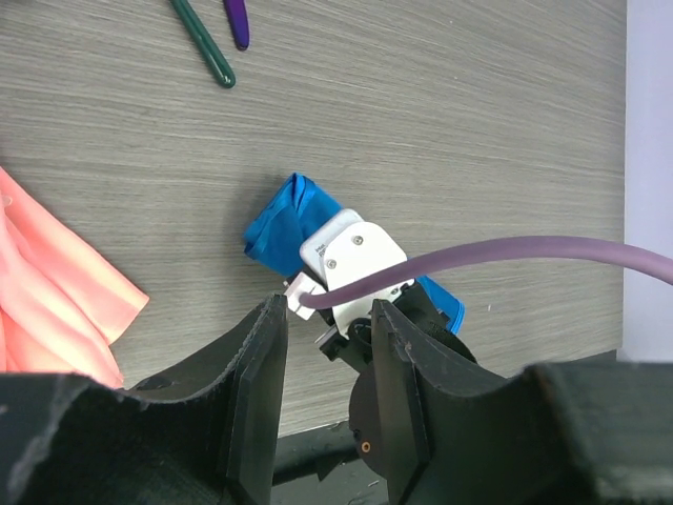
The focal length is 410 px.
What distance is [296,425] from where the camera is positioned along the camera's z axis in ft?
1.240

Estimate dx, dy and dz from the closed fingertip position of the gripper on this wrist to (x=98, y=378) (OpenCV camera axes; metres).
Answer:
(-0.152, 0.062, 0.115)

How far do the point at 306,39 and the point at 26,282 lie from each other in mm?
299

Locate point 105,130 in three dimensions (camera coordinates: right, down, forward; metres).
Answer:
(-0.167, -0.089, 0.295)

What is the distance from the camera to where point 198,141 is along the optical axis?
33.0cm

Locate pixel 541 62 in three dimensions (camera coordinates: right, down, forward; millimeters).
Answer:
(283, -267, 568)

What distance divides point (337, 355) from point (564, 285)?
47.3 cm

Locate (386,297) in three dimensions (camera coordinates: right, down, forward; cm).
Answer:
(3.2, 2.7, 26.7)

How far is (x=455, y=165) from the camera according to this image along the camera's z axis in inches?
19.01

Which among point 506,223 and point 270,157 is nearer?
point 270,157

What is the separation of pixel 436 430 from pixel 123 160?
0.312 metres

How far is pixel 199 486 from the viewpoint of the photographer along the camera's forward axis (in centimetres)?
6.1

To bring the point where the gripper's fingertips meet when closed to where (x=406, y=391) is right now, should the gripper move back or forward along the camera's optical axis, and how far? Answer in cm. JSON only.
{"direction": "back", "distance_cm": 7.0}

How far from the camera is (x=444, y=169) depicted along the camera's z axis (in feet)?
1.551

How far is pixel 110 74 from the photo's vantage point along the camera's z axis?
29.6 centimetres

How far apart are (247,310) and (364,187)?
0.547ft

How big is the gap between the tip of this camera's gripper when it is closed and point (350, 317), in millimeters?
115

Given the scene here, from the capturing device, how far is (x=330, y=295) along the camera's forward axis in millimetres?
213

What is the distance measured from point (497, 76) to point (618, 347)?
50.4 centimetres

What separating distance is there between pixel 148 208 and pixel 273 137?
0.402ft

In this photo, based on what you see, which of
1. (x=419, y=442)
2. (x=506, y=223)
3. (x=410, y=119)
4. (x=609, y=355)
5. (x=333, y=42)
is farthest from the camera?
(x=609, y=355)

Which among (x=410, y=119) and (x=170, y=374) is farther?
(x=410, y=119)

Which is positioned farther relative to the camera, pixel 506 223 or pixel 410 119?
pixel 506 223

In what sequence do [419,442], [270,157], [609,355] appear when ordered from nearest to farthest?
[419,442] < [270,157] < [609,355]

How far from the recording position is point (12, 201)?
25.9 cm

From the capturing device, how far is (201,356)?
0.302 feet

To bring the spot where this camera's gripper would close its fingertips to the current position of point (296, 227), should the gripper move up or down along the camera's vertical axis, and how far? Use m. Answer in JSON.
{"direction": "up", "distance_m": 0.039}
